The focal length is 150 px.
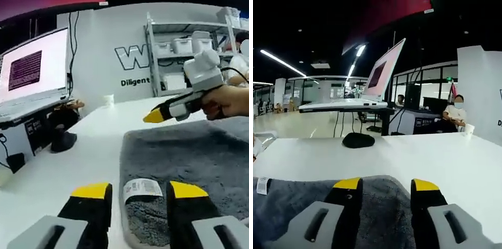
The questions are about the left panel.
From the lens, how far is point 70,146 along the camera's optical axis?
377 mm

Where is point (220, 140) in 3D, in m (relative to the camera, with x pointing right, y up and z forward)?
(0.182, -0.034, 0.255)

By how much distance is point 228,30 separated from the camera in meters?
2.102

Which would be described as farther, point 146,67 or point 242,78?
point 146,67

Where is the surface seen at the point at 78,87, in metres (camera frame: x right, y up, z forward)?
(-0.854, 0.684, 2.728)

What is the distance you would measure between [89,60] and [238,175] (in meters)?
2.874

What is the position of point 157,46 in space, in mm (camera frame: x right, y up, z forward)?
(504, 1252, 2210)

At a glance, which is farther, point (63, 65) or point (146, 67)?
point (146, 67)

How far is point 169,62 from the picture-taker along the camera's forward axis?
8.822 feet

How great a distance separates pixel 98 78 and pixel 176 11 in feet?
6.966

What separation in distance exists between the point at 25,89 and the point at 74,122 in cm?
185.2

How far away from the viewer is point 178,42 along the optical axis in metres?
2.023

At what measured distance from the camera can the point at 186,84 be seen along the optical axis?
243.2 cm

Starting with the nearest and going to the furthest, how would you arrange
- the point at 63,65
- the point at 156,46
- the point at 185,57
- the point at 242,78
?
the point at 63,65
the point at 242,78
the point at 156,46
the point at 185,57

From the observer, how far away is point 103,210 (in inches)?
2.97

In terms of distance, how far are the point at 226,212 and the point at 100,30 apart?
309.0cm

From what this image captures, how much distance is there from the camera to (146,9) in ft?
8.002

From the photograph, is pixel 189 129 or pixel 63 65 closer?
pixel 189 129

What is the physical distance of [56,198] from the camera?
185 millimetres

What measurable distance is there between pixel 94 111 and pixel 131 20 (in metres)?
2.500

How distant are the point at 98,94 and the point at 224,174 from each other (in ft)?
9.165

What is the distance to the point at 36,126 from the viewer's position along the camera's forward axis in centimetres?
199.1

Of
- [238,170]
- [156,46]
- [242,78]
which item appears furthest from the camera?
[156,46]
